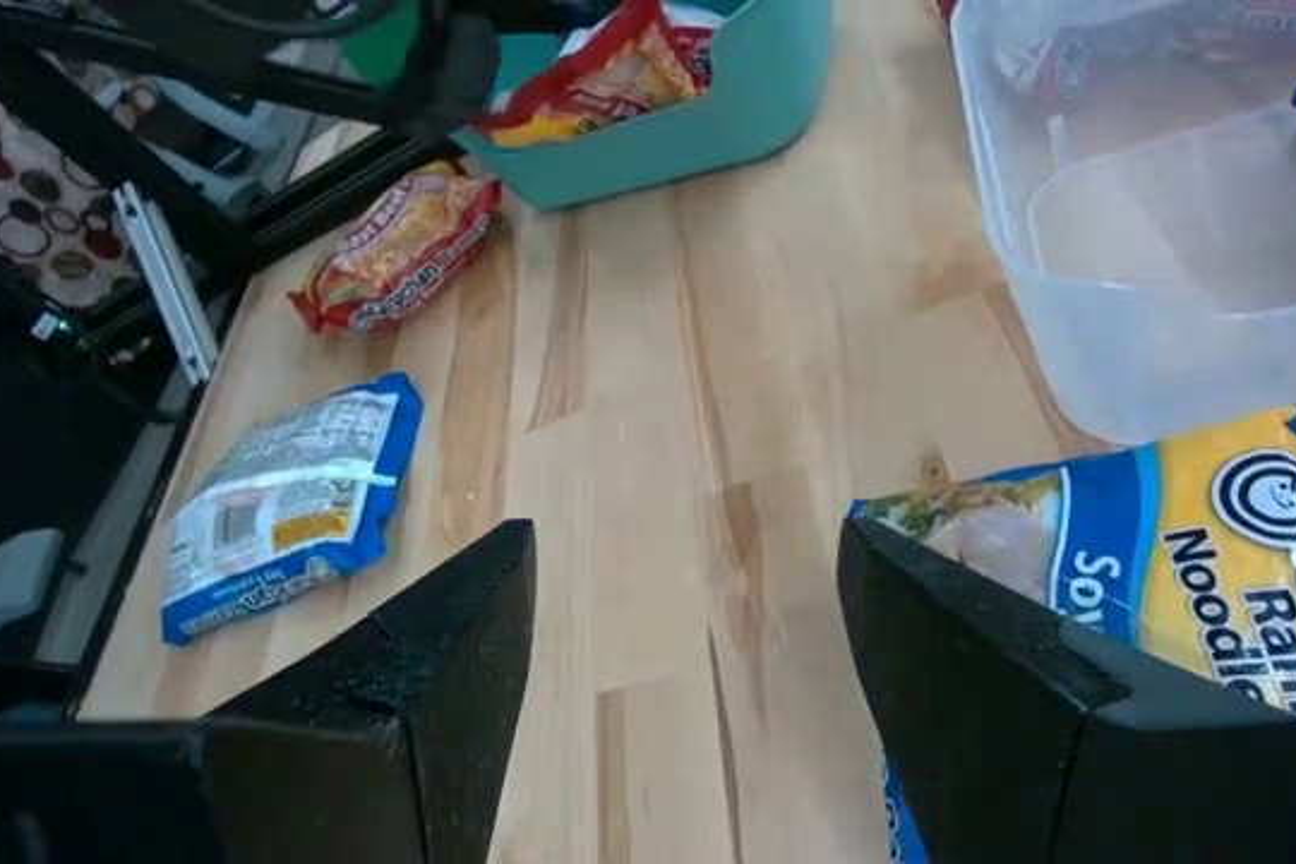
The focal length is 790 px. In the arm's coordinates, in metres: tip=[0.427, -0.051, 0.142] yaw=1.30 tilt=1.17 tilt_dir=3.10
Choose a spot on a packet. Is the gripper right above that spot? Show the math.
Packet: pixel (598, 70)
Going straight down, the gripper lands at: (929, 826)
Gap right in the picture ≈ -0.045 m
Gap up in the picture ≈ 0.280 m
Picture right, in the arm's axes = (cos(yaw), sin(yaw)) = (cos(1.30), sin(1.30)) = (0.267, 0.964)
Picture up, in the arm's axes = (-sin(yaw), cos(yaw)) = (-0.964, 0.267)
Move = gap right × picture right + gap up × picture up = -0.045 × (0.267, 0.964) + 0.280 × (-0.964, 0.267) = (-0.282, 0.031) m
New position = tip + move = (0.427, -0.051) + (-0.282, 0.031) = (0.145, -0.020) m
Length of the move = √((-0.282)² + 0.031²) = 0.284 m
Lined up (within 0.02 m)? 0.284 ≥ 0.02, so no
